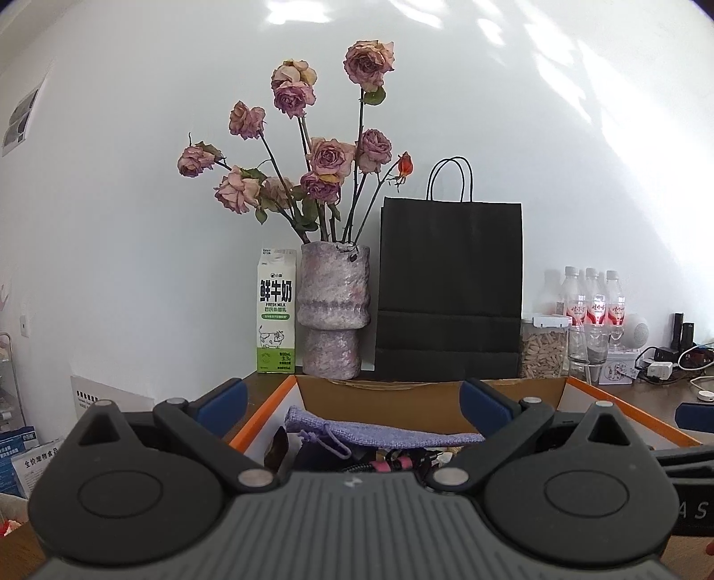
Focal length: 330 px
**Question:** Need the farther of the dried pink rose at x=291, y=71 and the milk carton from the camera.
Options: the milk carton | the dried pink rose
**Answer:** the milk carton

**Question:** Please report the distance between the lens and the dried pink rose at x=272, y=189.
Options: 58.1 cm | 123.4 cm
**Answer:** 58.1 cm

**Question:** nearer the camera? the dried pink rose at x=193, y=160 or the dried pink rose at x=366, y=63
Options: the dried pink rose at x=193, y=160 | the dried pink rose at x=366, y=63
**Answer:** the dried pink rose at x=366, y=63

